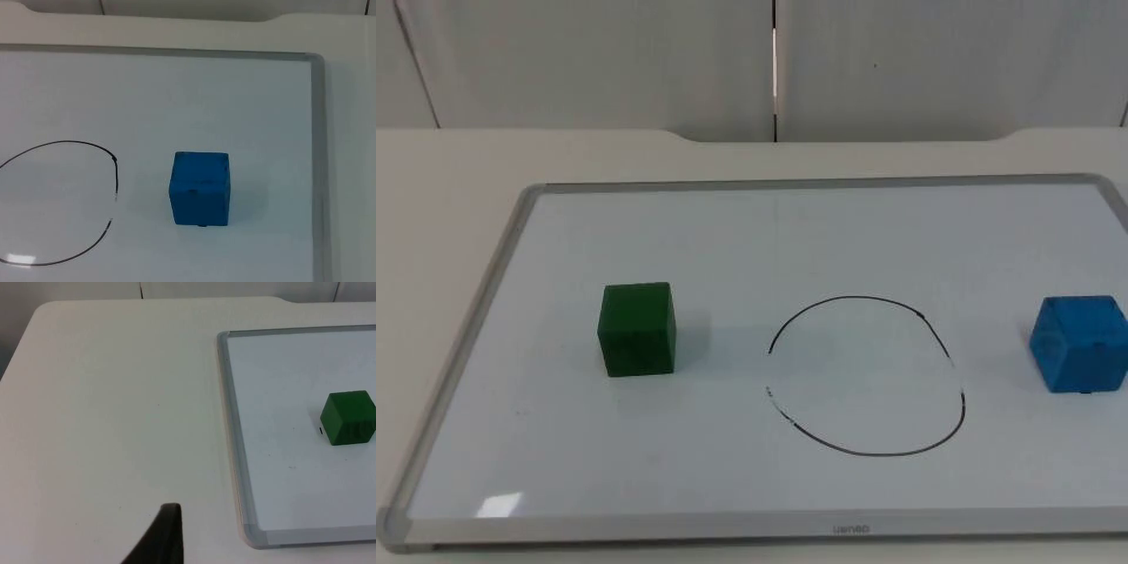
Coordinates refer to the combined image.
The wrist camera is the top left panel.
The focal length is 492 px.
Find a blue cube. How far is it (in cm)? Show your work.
Position in the image: (201, 189)
Opposite edges: (199, 152), (199, 226)
Apparent size = 226 - 152 = 74 px
True size: about 6.8 cm
Distance from the camera = focal length * true size / apparent size = 492 * 6.8 / 74 = 45.2 cm
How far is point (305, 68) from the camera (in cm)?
61.9
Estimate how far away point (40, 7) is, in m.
0.767
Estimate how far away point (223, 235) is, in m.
0.457
